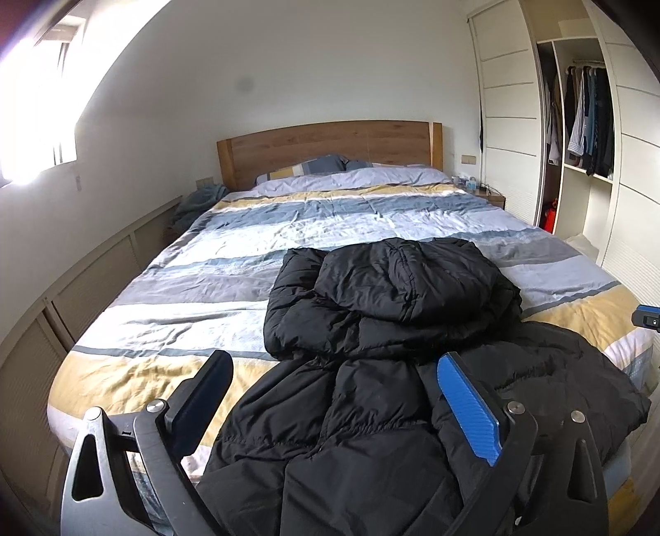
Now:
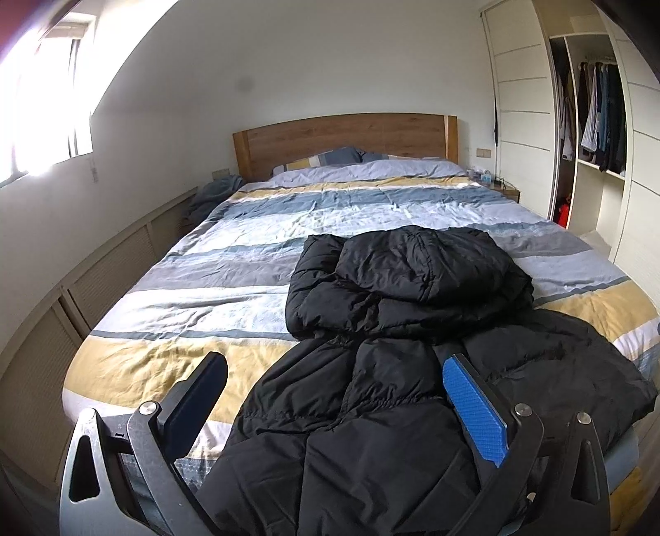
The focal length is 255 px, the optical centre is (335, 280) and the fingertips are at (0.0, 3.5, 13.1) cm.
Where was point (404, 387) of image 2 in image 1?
[386, 412]
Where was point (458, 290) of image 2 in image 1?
[442, 308]
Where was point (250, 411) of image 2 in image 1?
[228, 436]
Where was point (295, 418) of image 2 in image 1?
[274, 444]
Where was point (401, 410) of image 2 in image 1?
[383, 437]
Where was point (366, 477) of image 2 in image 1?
[346, 509]
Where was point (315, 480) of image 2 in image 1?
[295, 510]
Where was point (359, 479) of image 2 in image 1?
[339, 510]
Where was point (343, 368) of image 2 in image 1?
[322, 391]
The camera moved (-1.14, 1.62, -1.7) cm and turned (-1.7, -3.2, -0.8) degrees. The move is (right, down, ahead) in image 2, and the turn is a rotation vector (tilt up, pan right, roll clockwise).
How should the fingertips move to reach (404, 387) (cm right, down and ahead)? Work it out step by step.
In image 1: (386, 412)
Lens distortion: too large to triangulate
Depth by eye: about 27.3 cm
Right of the camera: about 8.2 cm
Down from the camera: about 12.5 cm
Offset = (right, down, depth) - fingertips = (8.2, 12.5, 27.3) - (0.0, 3.5, 13.1) = (8.2, 9.0, 14.2) cm
Between the fingers? no
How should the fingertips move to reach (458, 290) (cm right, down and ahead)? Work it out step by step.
In image 1: (442, 308)
Lens distortion: too large to triangulate
Depth by eye: about 31.8 cm
Right of the camera: about 16.8 cm
Down from the camera: about 1.2 cm
Offset = (right, down, depth) - fingertips = (16.8, 1.2, 31.8) - (0.0, 3.5, 13.1) = (16.8, -2.3, 18.7) cm
Between the fingers? no
